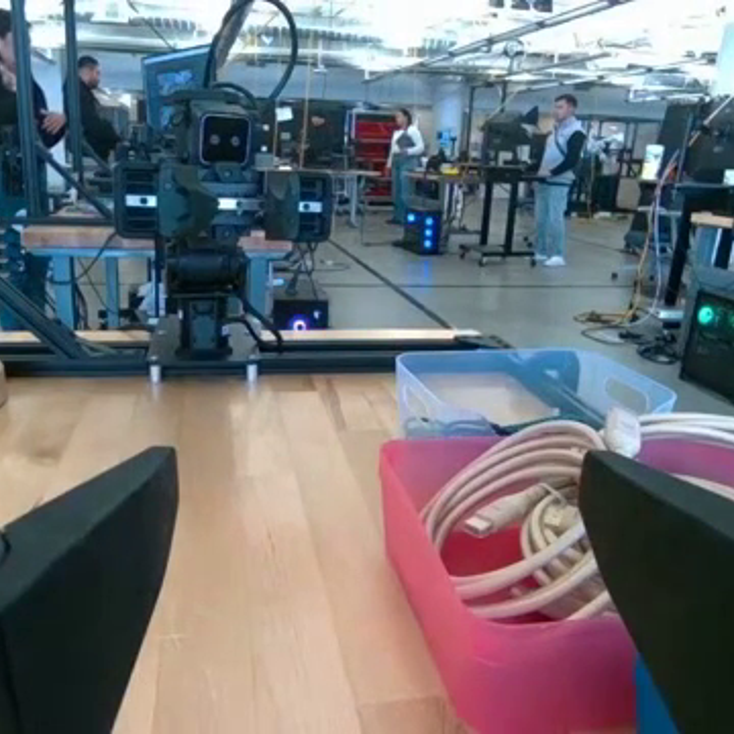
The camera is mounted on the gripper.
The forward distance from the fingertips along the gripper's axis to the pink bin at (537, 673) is 5 in.
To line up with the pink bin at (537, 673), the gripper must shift right.
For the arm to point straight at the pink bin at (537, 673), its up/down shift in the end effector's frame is 7 in down.
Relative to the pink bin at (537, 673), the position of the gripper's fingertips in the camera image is higher.
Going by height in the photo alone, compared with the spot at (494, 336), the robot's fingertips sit lower.
